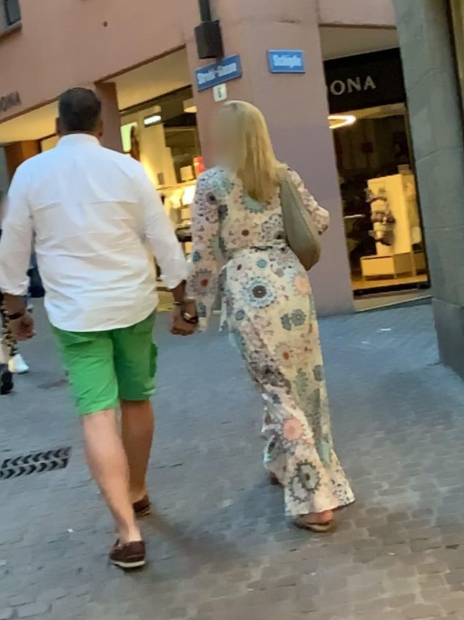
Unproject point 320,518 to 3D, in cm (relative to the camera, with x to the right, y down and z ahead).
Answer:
(33, 77, 403)

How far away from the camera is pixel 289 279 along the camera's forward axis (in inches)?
163

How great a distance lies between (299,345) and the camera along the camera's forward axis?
417 centimetres

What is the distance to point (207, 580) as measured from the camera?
3.72m

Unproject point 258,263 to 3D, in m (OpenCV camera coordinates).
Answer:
(0.10, -0.18, 4.16)

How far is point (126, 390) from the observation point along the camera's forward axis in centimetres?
412

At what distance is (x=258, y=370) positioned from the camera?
4.18m

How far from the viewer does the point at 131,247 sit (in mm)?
3998

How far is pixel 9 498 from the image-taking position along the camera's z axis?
199 inches

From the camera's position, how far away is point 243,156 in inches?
164

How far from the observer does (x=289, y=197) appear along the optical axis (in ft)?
13.8

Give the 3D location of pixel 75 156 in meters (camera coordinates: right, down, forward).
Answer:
(-0.58, -0.57, 4.02)
